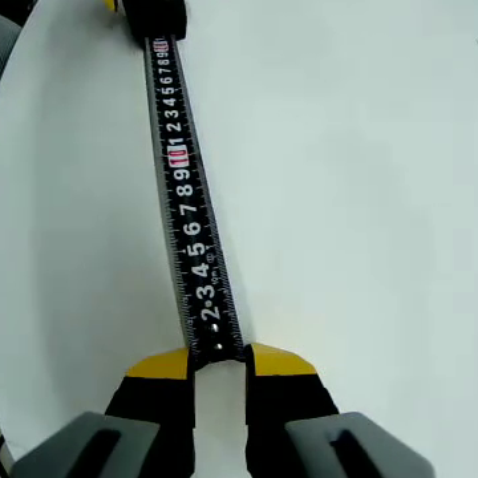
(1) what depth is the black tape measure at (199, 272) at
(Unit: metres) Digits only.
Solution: 0.123
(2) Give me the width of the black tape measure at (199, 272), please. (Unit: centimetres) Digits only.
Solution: 2.3
